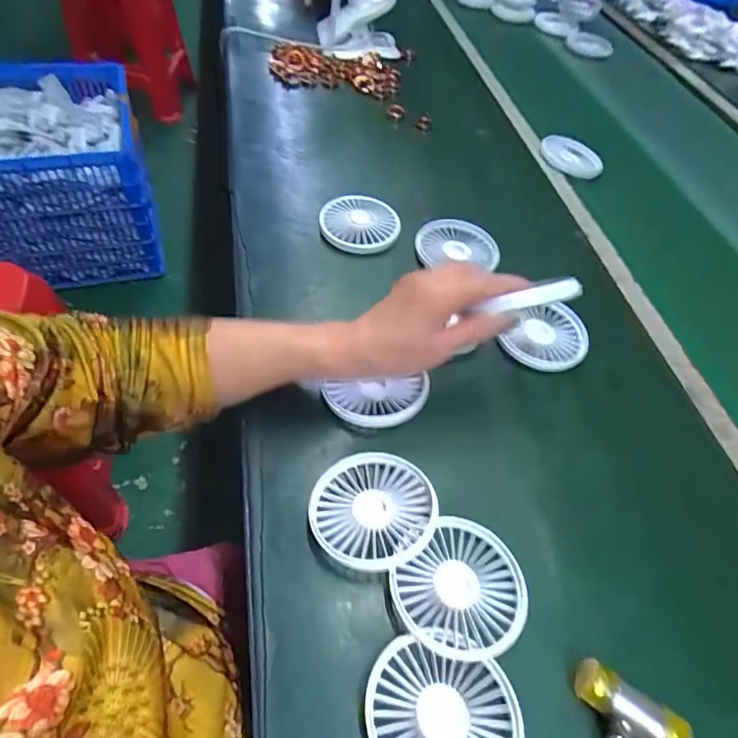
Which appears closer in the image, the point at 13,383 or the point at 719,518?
the point at 13,383

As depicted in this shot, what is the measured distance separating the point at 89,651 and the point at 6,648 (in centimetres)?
3.4

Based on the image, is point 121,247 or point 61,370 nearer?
point 61,370

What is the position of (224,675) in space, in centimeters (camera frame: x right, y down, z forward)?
(-10.1, 21.4, 33.7)

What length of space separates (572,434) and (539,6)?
3.780 ft

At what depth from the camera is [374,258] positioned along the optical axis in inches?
20.71

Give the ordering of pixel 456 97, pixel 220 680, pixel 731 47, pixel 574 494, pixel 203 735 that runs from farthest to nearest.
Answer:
pixel 731 47
pixel 456 97
pixel 574 494
pixel 220 680
pixel 203 735

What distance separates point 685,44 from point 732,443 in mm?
1014

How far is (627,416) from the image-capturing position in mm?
435

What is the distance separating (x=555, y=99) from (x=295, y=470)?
1.068 meters

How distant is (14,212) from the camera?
1050 millimetres

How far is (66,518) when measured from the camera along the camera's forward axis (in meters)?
0.262

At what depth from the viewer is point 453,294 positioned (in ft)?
1.105

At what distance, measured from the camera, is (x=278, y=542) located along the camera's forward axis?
34.8 cm

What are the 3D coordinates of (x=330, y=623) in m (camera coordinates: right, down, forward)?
(-0.025, 0.165, 0.314)

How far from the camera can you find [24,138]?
40.51 inches

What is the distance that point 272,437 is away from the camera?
1.321 feet

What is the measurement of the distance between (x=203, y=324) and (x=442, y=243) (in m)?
0.295

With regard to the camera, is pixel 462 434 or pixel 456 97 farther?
pixel 456 97

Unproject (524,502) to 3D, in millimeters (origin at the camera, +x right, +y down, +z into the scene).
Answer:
(123, 106, 384)

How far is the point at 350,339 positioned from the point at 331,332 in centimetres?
1.6

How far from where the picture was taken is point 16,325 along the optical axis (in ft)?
0.936

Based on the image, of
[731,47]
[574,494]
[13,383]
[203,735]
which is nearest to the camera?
[13,383]
